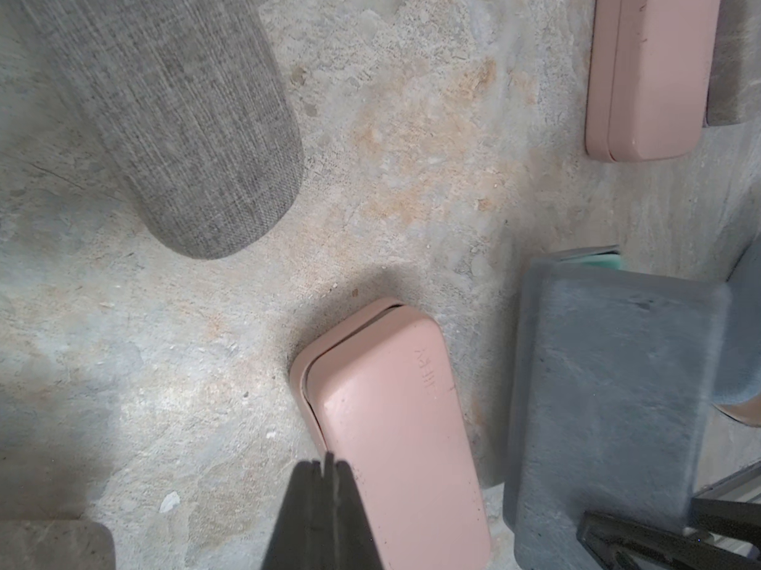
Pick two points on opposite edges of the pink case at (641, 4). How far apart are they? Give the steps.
True size ≈ 6.8 cm
Edges: (596, 0), (717, 12)
Size in pixels = sqrt((717 - 596)^2 + (12 - 0)^2) = 122 px
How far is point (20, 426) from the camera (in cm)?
14.5
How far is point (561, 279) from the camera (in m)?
0.195
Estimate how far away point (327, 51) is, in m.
0.170
